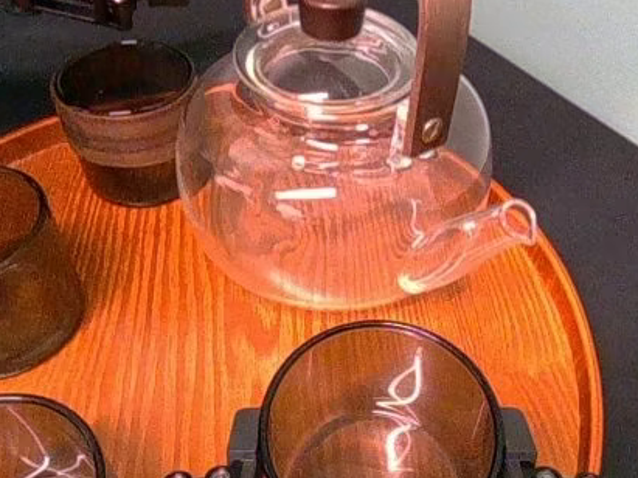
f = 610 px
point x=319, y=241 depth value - 24.0 centimetres
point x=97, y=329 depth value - 27.0 centimetres
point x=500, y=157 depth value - 35.5 centimetres
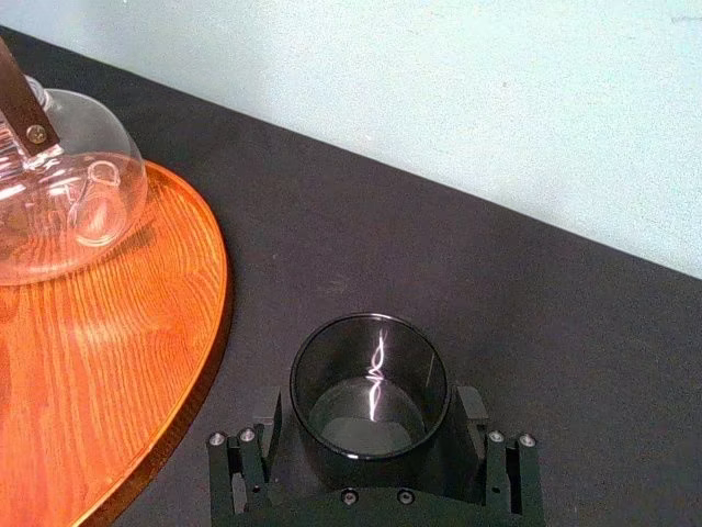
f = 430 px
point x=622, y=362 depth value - 24.2 centimetres
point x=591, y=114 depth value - 26.6 centimetres
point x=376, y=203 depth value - 33.3 centimetres
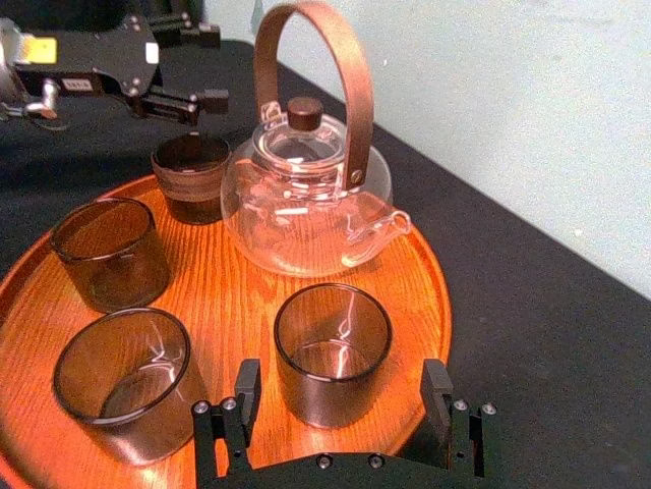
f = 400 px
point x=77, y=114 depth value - 52.5 centimetres
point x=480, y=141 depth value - 41.5 centimetres
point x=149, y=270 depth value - 28.7 centimetres
